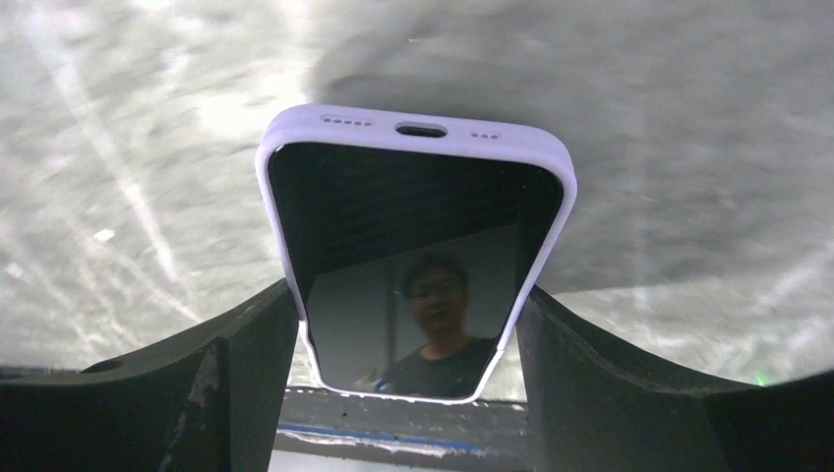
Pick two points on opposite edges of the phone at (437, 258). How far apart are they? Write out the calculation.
Real size ~ 7.3 cm
Opposite edges: (277, 243), (540, 269)
Size in the image = sqrt((540 - 277)**2 + (269 - 243)**2) = 264 px
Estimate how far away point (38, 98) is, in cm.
12.8
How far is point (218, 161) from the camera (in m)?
0.133
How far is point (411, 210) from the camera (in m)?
0.108
